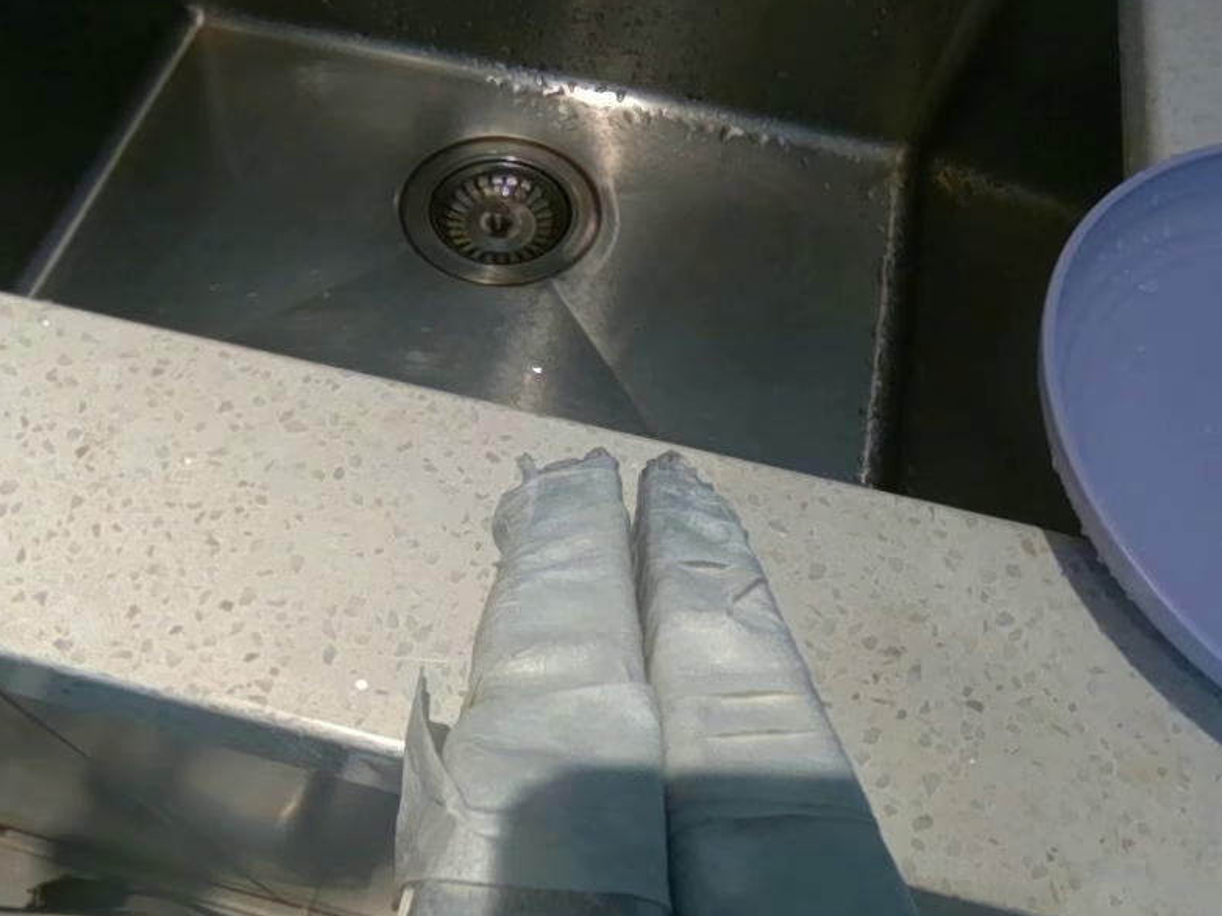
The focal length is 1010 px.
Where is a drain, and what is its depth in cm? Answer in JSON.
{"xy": [497, 203], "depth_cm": 63.5}
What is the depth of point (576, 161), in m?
0.655
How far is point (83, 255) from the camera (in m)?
0.606
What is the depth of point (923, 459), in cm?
48.5
